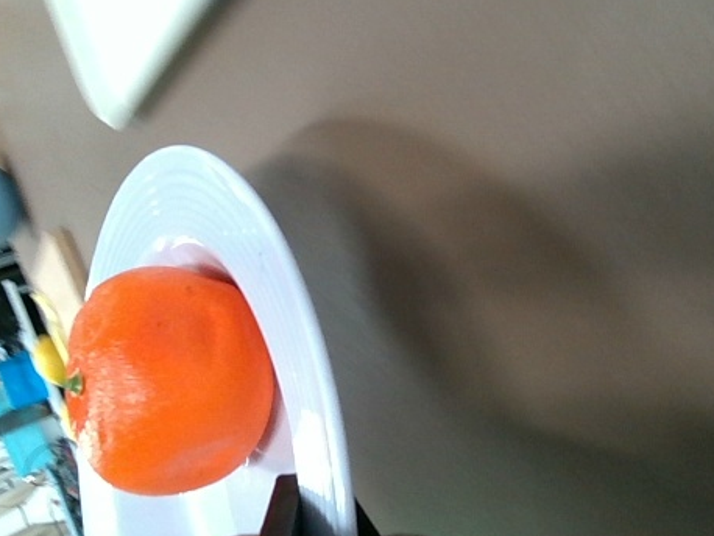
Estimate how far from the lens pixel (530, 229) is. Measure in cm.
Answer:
Depth: 15.1 cm.
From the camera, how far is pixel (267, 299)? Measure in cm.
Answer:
It's roughly 13.6 cm from the lens.
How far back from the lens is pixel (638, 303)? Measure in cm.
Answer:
Maybe 13.3 cm.
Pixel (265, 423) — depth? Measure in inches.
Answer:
It's roughly 7.2 in from the lens.
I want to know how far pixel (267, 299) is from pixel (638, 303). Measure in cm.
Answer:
Approximately 8.3 cm.
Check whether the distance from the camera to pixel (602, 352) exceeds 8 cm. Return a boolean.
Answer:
True
